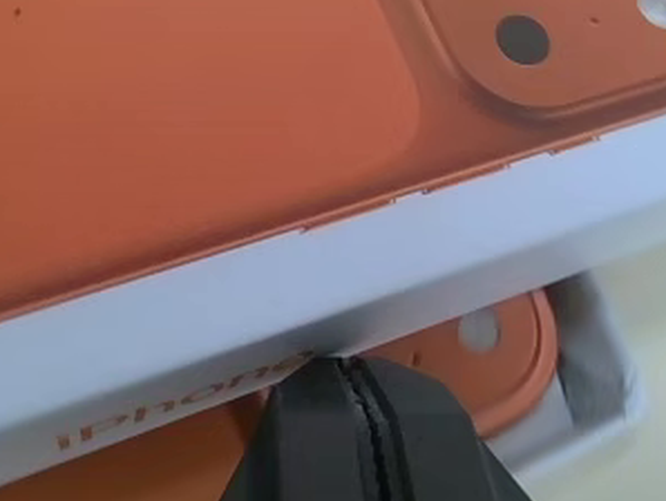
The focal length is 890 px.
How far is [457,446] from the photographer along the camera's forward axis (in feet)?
0.244

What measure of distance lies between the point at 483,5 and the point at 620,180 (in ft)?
0.085

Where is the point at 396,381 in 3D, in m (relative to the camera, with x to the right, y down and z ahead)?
(0.006, 0.012, 0.084)

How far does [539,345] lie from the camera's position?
12.6 cm

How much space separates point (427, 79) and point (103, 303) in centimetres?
4.5

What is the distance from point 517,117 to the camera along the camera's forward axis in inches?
4.07

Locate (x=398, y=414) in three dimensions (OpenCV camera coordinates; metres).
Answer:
(0.006, 0.014, 0.077)

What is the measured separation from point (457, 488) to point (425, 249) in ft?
0.096

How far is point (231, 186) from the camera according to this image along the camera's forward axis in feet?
0.299

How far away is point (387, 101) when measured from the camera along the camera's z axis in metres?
0.099

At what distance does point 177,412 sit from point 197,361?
0.013 meters

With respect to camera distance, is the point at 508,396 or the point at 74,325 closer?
the point at 74,325

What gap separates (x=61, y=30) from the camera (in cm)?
9.2

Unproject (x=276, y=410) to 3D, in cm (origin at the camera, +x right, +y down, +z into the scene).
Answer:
(-0.5, 1.4, 7.8)

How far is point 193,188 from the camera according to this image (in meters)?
0.090

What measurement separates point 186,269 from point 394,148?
0.028 meters

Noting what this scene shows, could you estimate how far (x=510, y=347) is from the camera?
0.124 metres

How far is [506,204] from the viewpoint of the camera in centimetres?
9.6
